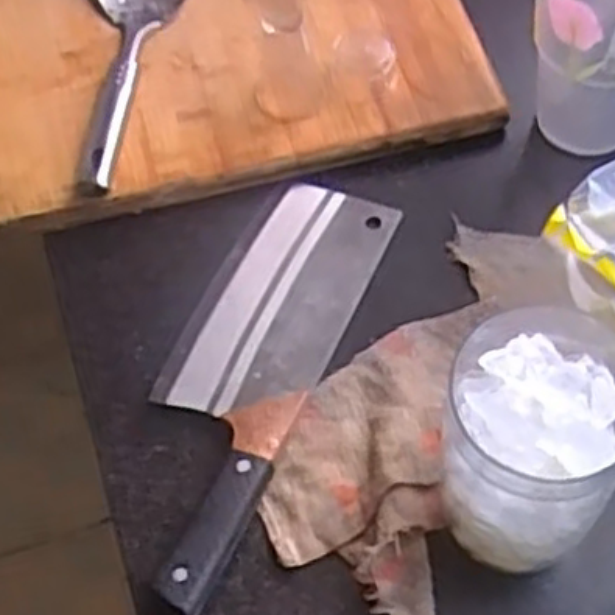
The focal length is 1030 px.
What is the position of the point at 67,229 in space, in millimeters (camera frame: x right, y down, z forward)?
(-149, -48, 676)

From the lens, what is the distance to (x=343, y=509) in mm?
551

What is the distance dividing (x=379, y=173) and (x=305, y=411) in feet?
0.61

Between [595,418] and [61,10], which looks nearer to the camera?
[595,418]

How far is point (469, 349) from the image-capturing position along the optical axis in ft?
1.47

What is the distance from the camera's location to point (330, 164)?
0.68 metres

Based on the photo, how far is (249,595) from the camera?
21.00 inches

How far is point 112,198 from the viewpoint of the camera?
0.66 metres

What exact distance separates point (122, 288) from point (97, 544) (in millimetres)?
763

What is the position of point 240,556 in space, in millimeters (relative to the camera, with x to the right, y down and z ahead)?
(-36, 133, 546)

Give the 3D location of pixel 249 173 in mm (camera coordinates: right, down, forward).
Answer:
(-36, -85, 679)

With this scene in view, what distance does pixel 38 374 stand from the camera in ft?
5.05

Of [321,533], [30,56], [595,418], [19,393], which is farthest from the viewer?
[19,393]

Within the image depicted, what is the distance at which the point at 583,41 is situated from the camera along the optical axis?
60.3 cm

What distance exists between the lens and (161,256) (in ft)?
2.18

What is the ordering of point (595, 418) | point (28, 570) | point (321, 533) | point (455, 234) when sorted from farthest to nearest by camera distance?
point (28, 570) → point (455, 234) → point (321, 533) → point (595, 418)

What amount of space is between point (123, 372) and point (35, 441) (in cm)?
99.0

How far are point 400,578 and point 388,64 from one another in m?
0.34

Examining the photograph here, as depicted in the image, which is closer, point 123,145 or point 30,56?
point 123,145

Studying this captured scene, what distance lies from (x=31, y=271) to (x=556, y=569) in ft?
4.14

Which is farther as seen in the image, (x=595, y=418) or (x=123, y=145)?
(x=123, y=145)

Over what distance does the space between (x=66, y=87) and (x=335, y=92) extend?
0.18 metres

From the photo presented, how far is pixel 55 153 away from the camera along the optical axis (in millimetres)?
689
